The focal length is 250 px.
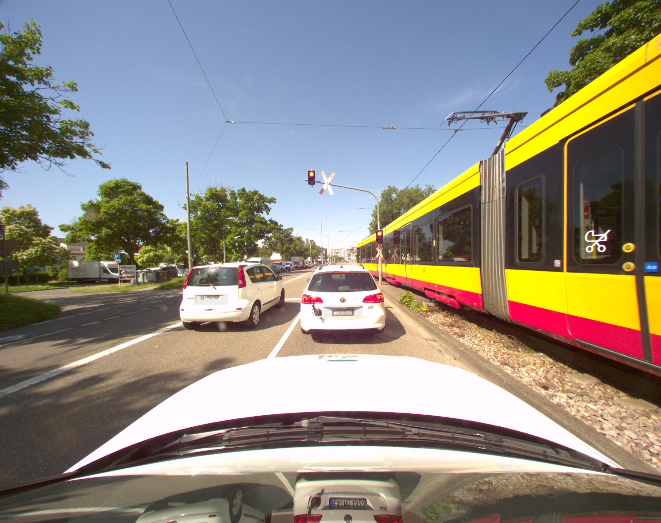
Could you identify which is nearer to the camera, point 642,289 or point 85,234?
point 642,289

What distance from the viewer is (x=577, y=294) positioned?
9.20 feet

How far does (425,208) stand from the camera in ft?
25.3

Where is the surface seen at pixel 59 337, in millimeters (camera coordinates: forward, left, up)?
(5927, 6304, -1731)

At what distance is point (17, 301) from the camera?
943 cm

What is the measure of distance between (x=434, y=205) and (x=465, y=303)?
2.78m

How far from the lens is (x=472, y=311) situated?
6.53m

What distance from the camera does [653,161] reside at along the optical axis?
11.9 feet

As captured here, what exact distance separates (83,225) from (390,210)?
48.5m

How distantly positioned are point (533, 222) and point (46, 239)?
45.9 metres

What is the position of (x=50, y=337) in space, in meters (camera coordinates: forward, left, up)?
(6.01, 6.61, -1.76)

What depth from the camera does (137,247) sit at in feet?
84.0

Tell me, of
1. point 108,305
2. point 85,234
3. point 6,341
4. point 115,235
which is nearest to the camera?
point 6,341

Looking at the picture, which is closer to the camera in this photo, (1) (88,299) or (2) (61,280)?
(1) (88,299)

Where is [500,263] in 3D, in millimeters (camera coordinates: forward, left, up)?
(4253, -2950, -40)

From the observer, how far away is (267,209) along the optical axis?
116 ft

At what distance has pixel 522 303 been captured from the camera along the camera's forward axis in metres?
3.69

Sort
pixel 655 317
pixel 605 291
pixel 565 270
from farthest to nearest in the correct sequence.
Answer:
pixel 565 270, pixel 605 291, pixel 655 317

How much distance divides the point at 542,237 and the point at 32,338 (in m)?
10.4

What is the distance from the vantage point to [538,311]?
11.0 feet

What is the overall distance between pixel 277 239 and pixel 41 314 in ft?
154

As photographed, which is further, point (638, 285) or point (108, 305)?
point (108, 305)

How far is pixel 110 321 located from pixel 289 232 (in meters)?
48.4
